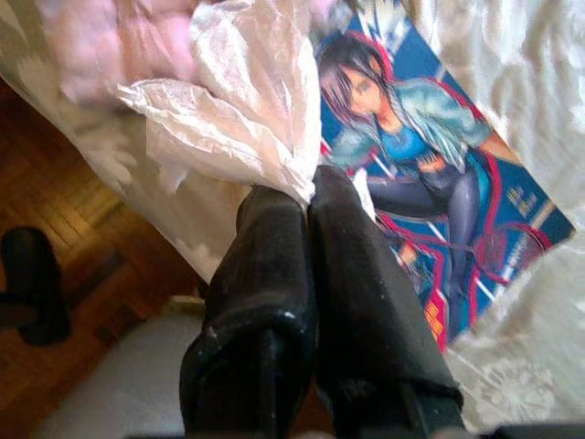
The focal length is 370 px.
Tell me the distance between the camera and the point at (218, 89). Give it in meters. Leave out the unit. 0.093
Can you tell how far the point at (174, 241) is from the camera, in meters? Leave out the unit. 0.268
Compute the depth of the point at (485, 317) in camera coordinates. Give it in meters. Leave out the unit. 0.253
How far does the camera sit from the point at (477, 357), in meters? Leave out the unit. 0.263
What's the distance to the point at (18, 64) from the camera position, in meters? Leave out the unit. 0.230
